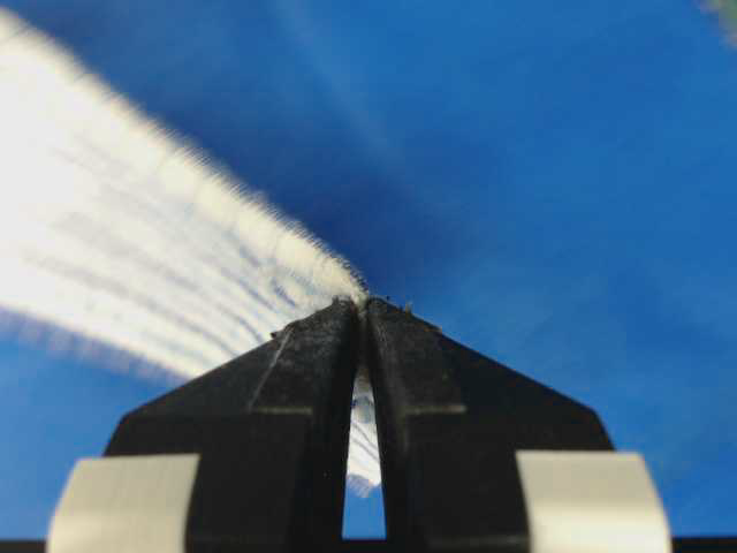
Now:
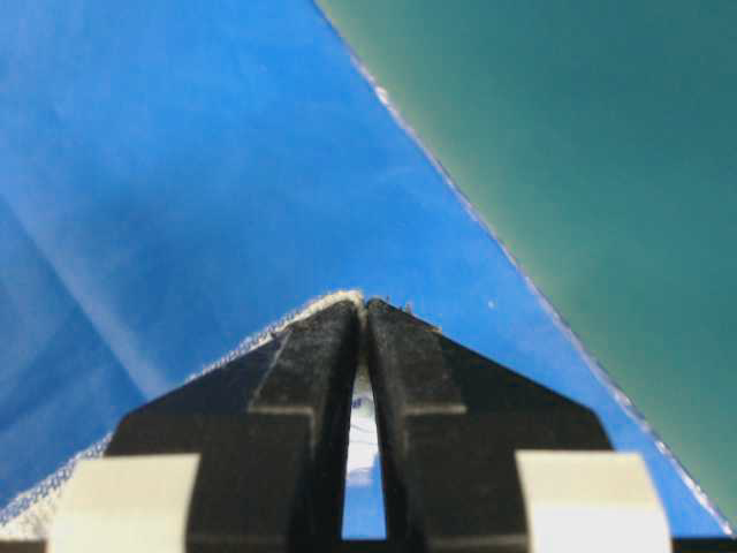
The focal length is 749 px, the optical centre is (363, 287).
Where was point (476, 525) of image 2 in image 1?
on the gripper
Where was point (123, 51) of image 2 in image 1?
out of view
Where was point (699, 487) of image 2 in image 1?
out of view
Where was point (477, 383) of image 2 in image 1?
on the gripper
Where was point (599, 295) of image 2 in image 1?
out of view
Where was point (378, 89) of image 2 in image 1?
out of view
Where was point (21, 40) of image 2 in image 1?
out of view
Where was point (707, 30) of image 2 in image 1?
out of view
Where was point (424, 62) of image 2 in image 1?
out of view
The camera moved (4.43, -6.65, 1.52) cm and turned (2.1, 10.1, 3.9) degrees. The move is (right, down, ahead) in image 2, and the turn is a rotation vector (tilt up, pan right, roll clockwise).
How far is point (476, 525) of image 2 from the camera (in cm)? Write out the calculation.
In image 1: it moves with the camera, so can't triangulate
Depth ≈ 7.7 cm
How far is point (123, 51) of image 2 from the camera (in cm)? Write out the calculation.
In image 1: out of view, so can't triangulate
Depth ≈ 34.4 cm
